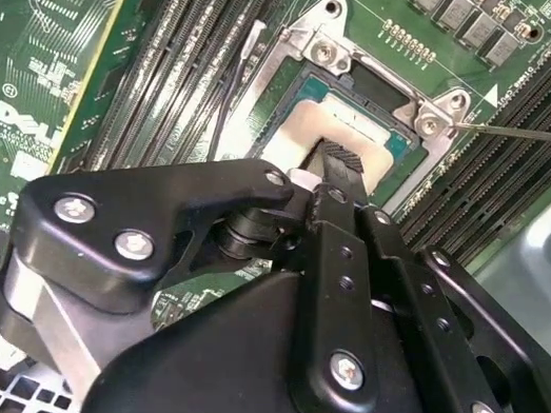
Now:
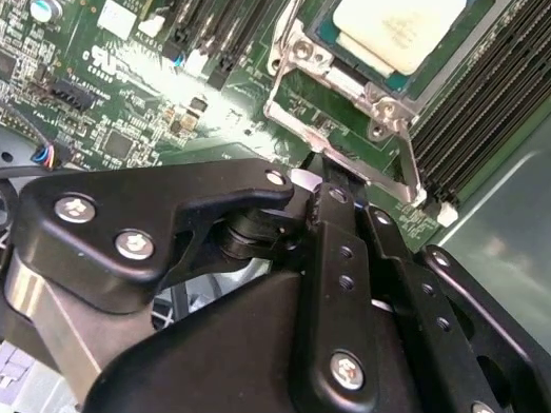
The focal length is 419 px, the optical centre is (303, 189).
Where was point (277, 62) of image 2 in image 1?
hidden
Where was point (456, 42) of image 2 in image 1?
[388, 192]
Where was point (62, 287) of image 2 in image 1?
on the gripper
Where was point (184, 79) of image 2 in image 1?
hidden
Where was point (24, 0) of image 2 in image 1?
out of view
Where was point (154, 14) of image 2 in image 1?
hidden
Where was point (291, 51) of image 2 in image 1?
hidden
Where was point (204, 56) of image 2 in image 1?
hidden
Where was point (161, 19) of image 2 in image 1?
hidden
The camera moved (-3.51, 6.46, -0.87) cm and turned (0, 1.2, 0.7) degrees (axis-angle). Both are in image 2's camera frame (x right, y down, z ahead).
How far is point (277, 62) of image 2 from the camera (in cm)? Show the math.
In image 1: hidden, so can't triangulate
Depth ≈ 18.6 cm
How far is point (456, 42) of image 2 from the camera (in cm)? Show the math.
In image 1: (388, 192)
Lens distortion: small
Without the rotation = (388, 192) rotated by (0, -1.2, -0.7) degrees = (379, 191)
Parallax in y = 191 - 42 = 149 px
Pixels from centre = 191 - 189 = 2 px
Depth = (focal length * move down - pixels from centre * move ahead) / parallax = (419 * 6.46 - 2 * (-0.87)) / 149 = (2706.74 - (-1.74)) / 149 = 2708.48 / 149 = 18.2 cm
